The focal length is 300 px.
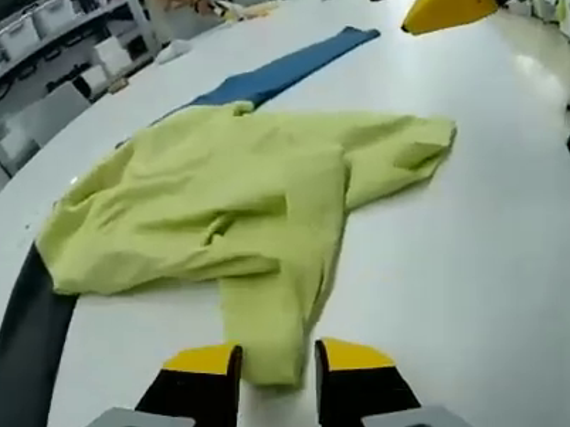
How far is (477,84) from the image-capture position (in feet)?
0.796

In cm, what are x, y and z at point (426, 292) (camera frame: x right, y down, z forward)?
(8.3, 4.7, 15.8)

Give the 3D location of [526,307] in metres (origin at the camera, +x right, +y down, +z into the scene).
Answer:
(0.138, 0.054, 0.124)

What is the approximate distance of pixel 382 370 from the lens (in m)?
0.082

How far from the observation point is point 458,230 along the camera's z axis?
0.172 metres

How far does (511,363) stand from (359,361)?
101 millimetres

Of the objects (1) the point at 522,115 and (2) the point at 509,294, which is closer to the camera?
(2) the point at 509,294

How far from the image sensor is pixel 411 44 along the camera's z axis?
1.096 feet

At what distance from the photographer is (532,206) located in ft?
0.508

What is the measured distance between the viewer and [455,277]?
156 millimetres

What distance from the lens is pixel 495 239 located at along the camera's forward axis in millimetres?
157

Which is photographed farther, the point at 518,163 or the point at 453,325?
the point at 518,163

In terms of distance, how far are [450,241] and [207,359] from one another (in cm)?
15.7

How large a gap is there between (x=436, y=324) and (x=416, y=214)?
2.99 inches

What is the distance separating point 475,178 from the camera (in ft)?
0.617

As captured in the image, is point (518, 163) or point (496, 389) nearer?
point (496, 389)

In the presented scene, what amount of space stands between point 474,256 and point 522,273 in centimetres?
3.5
